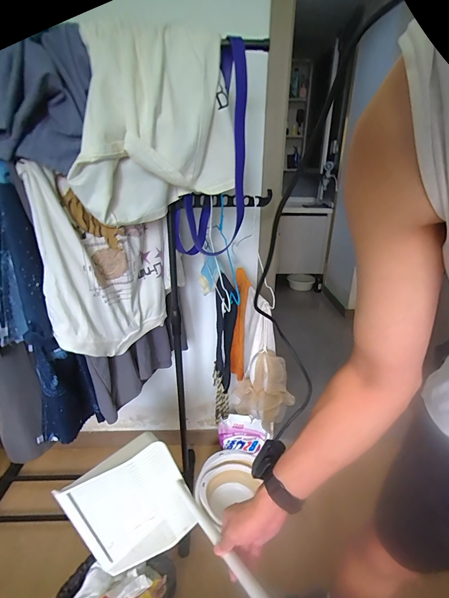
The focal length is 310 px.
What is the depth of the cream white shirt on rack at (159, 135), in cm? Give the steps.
Edges: (141, 25), (141, 224)
Actual size ≈ 41.5 cm
Size in pixels = 224 − 25 = 199 px
Depth = focal length × actual size ÷ size in pixels = 310 × 41.5 ÷ 199 = 64.6 cm
